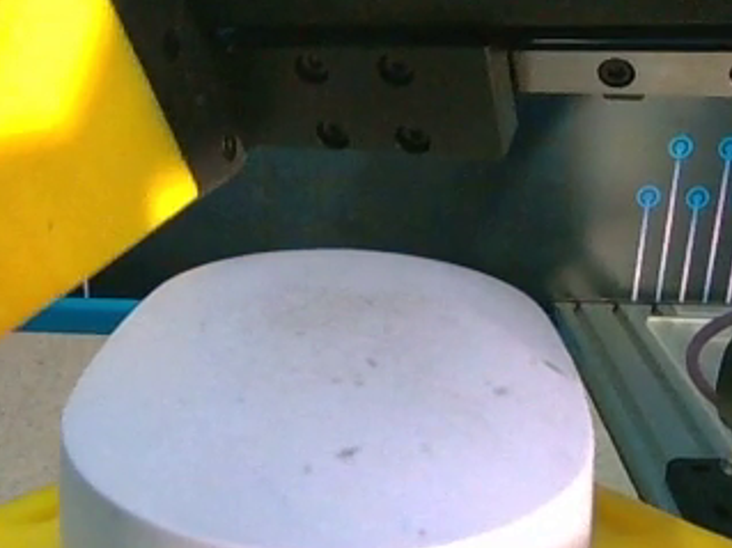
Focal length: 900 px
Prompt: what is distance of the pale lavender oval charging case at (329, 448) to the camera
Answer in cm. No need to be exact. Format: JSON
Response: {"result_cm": 6}

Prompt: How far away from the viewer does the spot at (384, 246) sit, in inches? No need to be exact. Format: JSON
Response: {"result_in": 27}

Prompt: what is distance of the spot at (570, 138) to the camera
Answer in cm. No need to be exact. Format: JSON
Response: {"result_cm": 65}

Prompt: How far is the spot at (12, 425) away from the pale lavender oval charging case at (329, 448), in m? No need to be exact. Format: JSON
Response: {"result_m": 0.51}

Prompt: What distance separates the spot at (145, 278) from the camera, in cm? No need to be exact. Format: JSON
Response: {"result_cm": 69}

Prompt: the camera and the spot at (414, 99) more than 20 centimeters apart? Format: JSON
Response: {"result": false}

